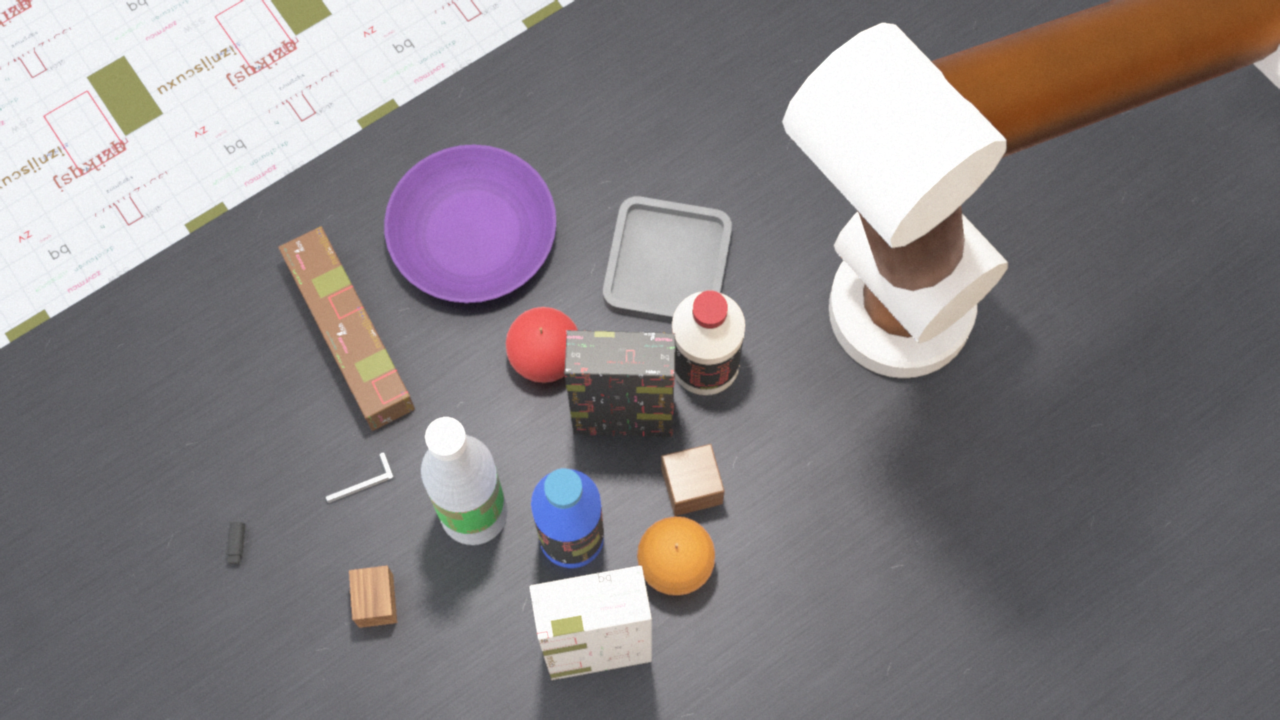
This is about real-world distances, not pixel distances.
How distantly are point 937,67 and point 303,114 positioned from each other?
1.400 metres

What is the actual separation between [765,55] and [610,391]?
433mm

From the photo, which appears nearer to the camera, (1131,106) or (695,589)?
(1131,106)

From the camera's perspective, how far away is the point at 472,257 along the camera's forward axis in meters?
1.641

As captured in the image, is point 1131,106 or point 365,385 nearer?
point 1131,106

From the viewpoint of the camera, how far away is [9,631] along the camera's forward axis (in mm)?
1531

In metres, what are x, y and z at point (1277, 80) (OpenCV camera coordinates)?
(0.479, -0.210, 1.321)

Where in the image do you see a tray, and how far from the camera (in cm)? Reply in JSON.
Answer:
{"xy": [664, 256], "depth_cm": 164.2}

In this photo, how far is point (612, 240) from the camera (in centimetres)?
165.1

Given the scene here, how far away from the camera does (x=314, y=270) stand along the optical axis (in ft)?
5.250

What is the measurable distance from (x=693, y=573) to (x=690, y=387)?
185 mm

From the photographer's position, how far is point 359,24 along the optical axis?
2437 millimetres

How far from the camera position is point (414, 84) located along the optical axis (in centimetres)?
240.5

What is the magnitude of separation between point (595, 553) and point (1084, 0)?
28.96 inches

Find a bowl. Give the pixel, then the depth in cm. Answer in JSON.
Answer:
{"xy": [470, 223], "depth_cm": 165.3}

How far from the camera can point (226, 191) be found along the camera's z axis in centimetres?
235.3

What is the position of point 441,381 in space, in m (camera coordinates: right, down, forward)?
(-0.181, 0.020, 1.605)

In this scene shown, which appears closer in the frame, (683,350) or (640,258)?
(683,350)

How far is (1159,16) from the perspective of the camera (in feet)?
4.032
